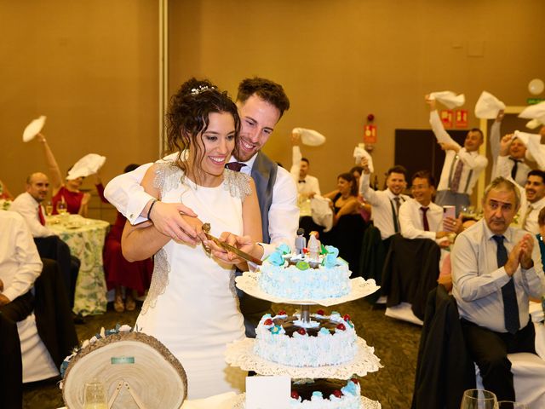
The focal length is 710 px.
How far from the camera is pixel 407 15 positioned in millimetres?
11070

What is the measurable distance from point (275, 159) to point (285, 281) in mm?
9380

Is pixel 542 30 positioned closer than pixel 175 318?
No

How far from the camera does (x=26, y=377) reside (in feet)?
14.8

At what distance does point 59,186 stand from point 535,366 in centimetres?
626

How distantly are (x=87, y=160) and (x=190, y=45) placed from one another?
12.0 feet

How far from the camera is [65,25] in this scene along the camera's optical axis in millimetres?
10109

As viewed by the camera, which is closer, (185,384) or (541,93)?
(185,384)

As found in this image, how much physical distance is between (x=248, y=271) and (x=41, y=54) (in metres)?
8.83

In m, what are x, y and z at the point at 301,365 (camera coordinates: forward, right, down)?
(1.74, 0.07, 0.39)

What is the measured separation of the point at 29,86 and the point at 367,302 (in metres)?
5.88

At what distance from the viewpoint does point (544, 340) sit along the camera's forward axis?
3.56 metres

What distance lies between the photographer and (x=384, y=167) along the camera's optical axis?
36.1ft

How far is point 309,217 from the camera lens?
798cm

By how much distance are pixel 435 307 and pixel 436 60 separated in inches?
322

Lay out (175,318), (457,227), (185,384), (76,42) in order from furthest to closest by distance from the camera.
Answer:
(76,42)
(457,227)
(175,318)
(185,384)

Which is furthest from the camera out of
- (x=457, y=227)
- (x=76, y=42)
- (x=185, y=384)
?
(x=76, y=42)

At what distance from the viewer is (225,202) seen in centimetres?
222

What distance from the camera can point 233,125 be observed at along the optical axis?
6.91 ft

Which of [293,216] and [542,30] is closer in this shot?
[293,216]

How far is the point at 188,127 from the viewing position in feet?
6.84

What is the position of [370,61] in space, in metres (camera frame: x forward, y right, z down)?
(11.13, 1.52, -2.23)

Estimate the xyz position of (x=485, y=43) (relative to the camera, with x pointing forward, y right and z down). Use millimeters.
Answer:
(11078, 3312, -2505)
